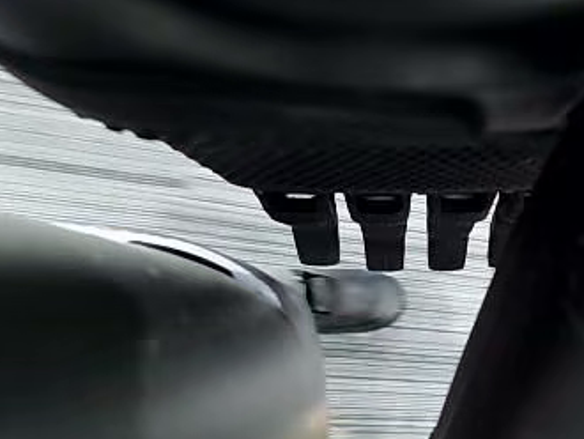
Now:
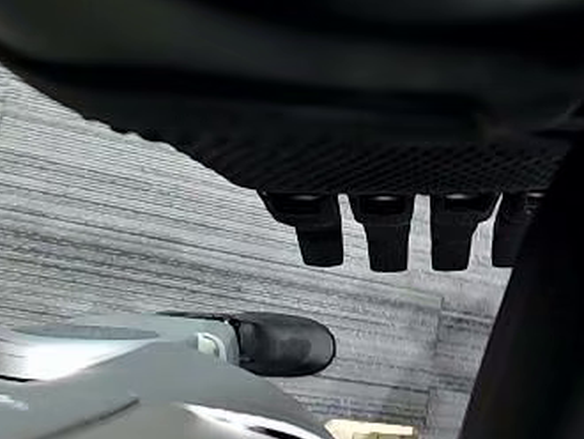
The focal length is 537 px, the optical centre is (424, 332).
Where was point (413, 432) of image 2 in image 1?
hidden
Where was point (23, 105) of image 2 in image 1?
hidden
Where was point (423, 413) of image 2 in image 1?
hidden
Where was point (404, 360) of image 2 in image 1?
hidden
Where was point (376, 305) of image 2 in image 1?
hidden
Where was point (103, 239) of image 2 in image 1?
hidden
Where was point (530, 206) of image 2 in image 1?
on the gripper
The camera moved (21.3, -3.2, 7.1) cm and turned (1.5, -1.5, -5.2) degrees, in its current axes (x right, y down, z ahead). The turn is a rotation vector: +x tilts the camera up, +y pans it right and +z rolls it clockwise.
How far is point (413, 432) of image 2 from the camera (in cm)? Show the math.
In image 1: hidden, so can't triangulate
Depth ~ 64.5 cm
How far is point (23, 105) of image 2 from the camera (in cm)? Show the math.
In image 1: hidden, so can't triangulate
Depth ~ 55.9 cm
